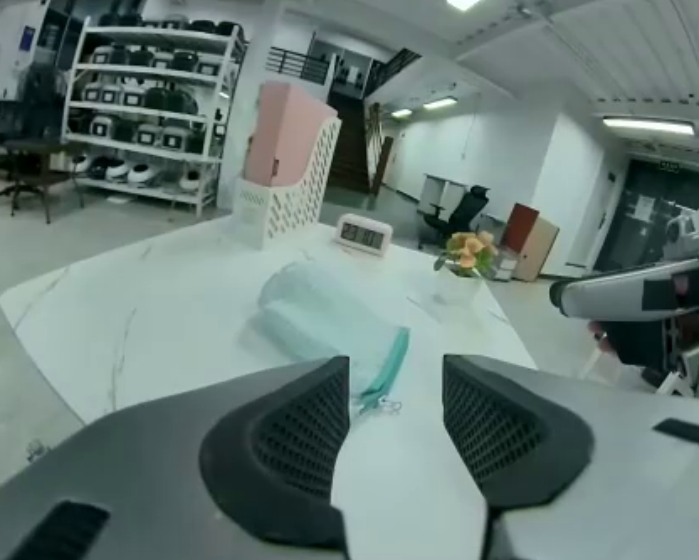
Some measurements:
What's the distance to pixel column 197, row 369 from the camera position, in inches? about 9.4 in
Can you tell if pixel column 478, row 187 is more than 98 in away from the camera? yes
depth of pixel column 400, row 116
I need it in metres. about 4.713 m
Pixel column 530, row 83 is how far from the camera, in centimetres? about 241.3 cm
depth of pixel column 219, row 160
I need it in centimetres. about 247.6 cm
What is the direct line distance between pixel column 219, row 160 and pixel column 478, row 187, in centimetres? about 333.2 cm
